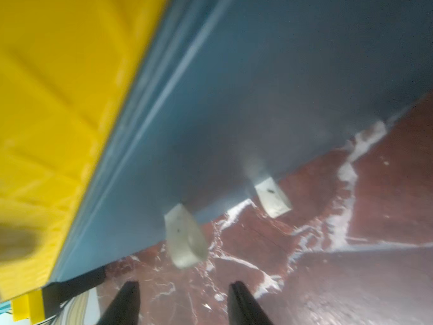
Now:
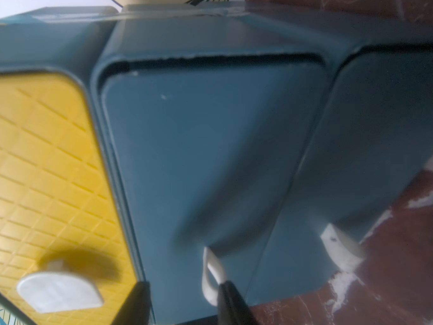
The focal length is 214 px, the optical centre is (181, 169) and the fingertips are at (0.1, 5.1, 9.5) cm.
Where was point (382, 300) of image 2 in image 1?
[267, 217]
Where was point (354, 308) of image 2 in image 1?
[241, 225]
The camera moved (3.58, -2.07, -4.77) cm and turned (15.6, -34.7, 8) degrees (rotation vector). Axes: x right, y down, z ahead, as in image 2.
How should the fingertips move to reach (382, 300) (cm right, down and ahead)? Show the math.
In image 1: (267, 217)
Lens distortion: small
Corrected for the turn = (267, 217) rotated by (-15.6, 34.7, -8) degrees = (570, 314)
Parallax in x = 570 − 382 = 188 px
Pixels from centre = 570 − 181 = 389 px
Depth = (focal length × move right − pixels from centre × move ahead) ÷ parallax = (214 × 3.58 − 389 × (-4.77)) ÷ 188 = (766.12 − (-1855.53)) ÷ 188 = 2621.65 ÷ 188 = 13.9 cm
Right of the camera ≈ 13.0 cm
Down from the camera ≈ 7.9 cm
Offset = (right, down, depth) − fingertips = (13.0, 7.9, 13.9) − (0.1, 5.1, 9.5) = (12.9, 2.8, 4.4) cm
Between the fingers? no
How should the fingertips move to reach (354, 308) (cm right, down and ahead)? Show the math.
In image 1: (241, 225)
Lens distortion: small
Corrected for the turn = (241, 225) rotated by (-15.6, 34.7, -8) degrees = (495, 323)
Parallax in x = 495 − 354 = 141 px
Pixels from centre = 495 − 181 = 314 px
Depth = (focal length × move right − pixels from centre × move ahead) ÷ parallax = (214 × 3.58 − 314 × (-4.77)) ÷ 141 = (766.12 − (-1497.78)) ÷ 141 = 2263.9 ÷ 141 = 16.1 cm
Right of the camera ≈ 13.0 cm
Down from the camera ≈ 9.8 cm
Offset = (right, down, depth) − fingertips = (13.0, 9.8, 16.1) − (0.1, 5.1, 9.5) = (12.9, 4.7, 6.6) cm
Between the fingers? no
